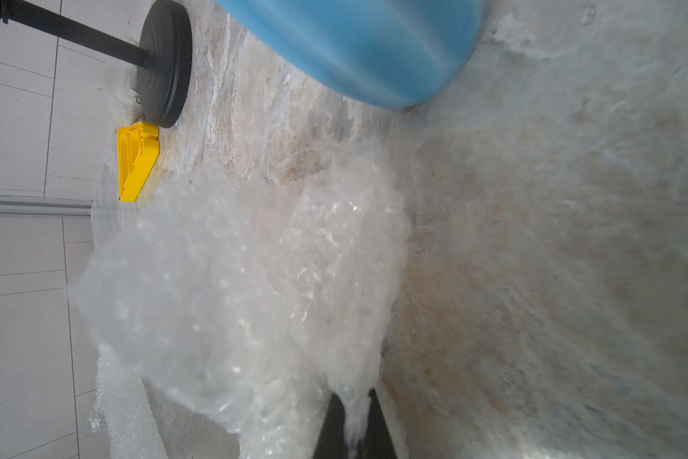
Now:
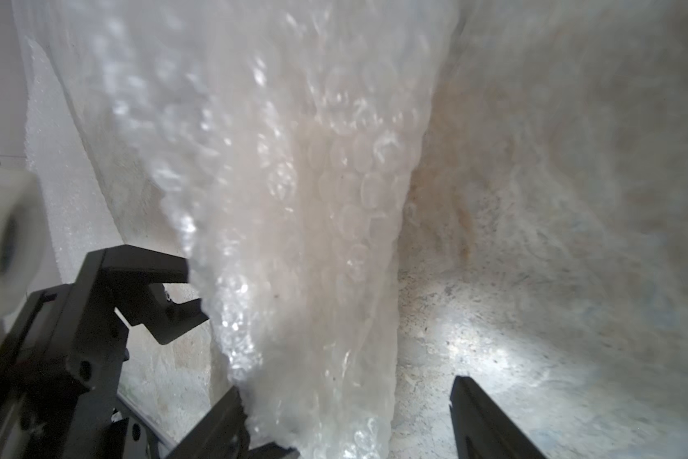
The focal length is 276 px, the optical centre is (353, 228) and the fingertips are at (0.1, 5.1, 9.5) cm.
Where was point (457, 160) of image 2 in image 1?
[461, 336]
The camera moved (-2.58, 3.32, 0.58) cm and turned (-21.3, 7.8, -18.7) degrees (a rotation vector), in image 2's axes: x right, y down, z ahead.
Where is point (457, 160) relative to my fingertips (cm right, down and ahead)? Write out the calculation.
Same point in image 1: (461, 336)
Lens distortion: small, but non-square pixels can throw off triangulation
Estimated depth ≈ 11.8 cm
Right of the camera ≈ 4.5 cm
Down from the camera ≈ -2.7 cm
Offset = (right, down, depth) − fingertips = (4.5, -2.7, 11.8) − (0.1, 5.1, 9.5) = (4.4, -7.8, 2.3) cm
Is that point where the fingertips would close? no
